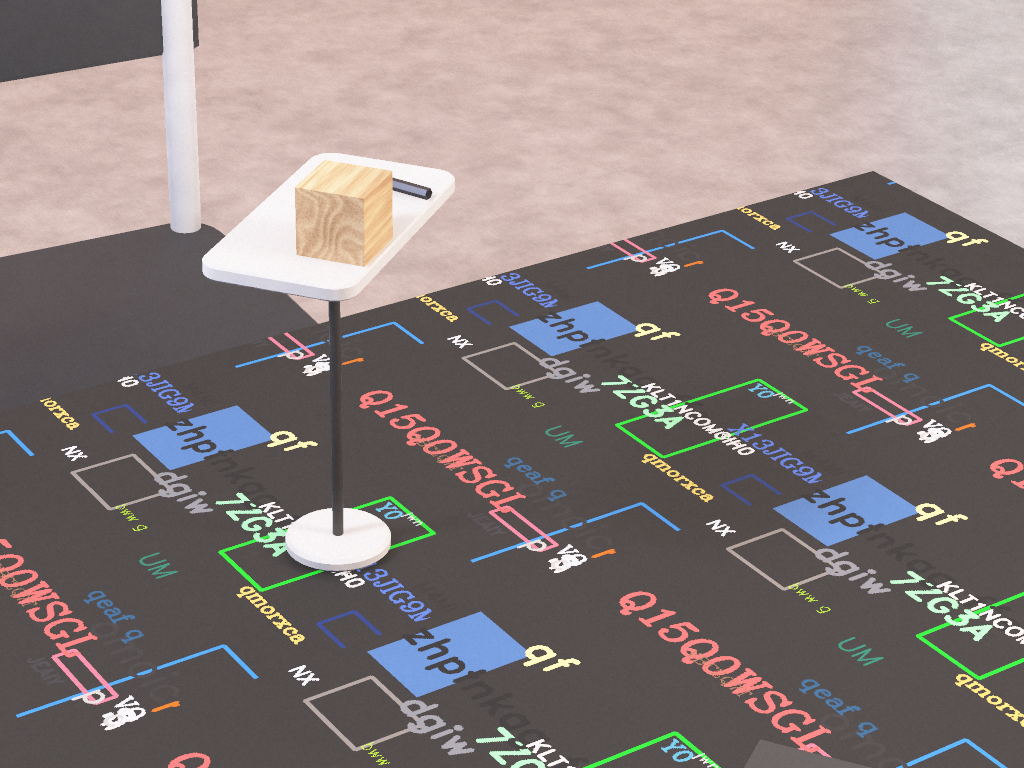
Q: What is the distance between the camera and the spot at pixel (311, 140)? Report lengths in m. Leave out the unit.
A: 3.73
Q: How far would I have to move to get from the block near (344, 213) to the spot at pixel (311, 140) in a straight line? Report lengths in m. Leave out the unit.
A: 2.51
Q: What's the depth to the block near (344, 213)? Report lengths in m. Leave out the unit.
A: 1.25
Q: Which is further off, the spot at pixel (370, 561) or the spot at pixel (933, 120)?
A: spot at pixel (933, 120)
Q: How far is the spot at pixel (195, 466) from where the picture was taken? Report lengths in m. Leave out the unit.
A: 1.47
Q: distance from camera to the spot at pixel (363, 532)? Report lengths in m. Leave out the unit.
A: 1.40
